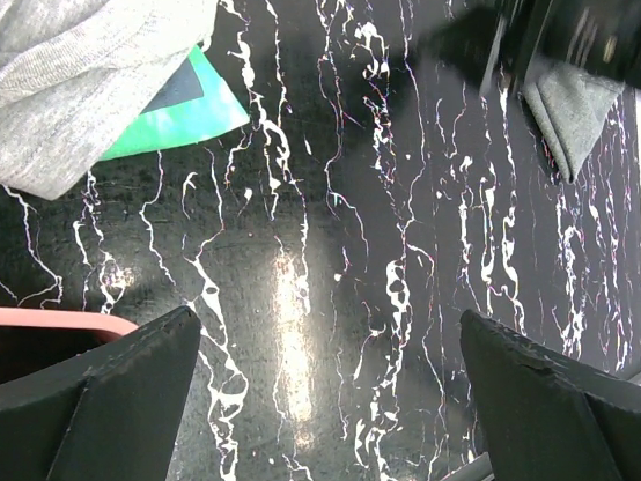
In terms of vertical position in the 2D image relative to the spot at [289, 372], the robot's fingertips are further up.
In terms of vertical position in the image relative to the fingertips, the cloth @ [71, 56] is further up.
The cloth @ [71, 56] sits 6 inches from the gripper's fingertips.
